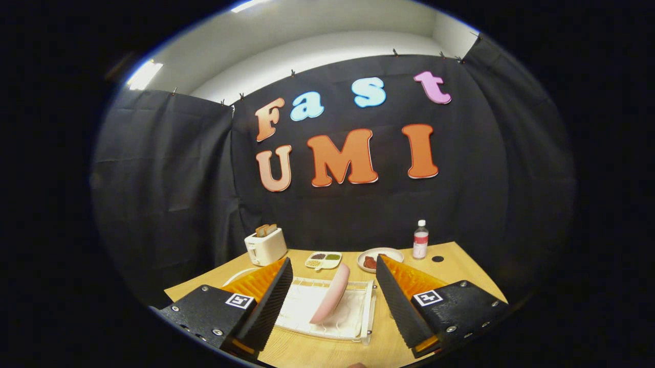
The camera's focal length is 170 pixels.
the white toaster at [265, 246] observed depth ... 0.633 m.
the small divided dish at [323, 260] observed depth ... 0.682 m.
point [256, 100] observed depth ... 1.044 m.
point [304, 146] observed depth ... 0.909 m.
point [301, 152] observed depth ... 0.914 m.
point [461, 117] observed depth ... 0.611 m.
